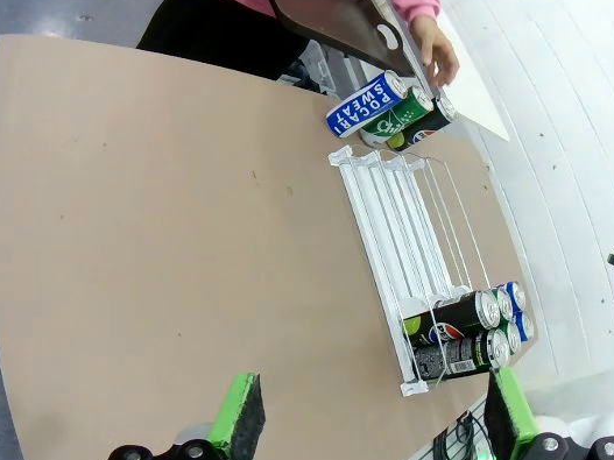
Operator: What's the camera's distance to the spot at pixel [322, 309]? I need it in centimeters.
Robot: 52.2 cm.
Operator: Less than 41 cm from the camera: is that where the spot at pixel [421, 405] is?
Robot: No.
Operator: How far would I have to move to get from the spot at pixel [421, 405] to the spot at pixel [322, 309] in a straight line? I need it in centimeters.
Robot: Somewhere around 23.7 cm.
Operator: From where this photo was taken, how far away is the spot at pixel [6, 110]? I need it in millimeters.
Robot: Estimated at 330 mm.
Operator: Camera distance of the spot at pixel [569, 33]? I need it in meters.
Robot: Roughly 1.646 m from the viewpoint.
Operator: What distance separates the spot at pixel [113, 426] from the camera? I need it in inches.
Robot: It's 12.1 in away.
